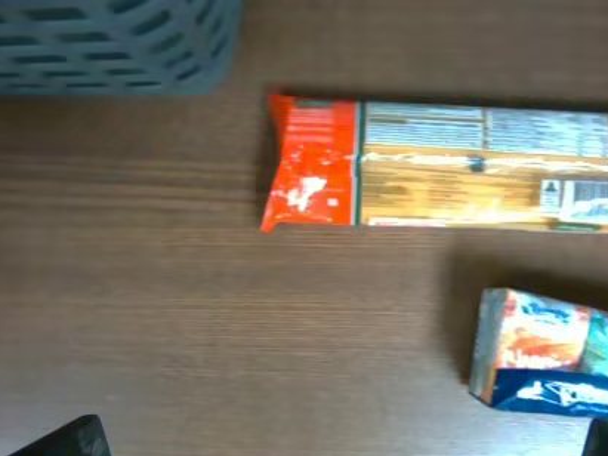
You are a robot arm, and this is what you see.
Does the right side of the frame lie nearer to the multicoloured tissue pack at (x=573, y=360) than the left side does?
yes
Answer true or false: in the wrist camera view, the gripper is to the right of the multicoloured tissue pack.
false
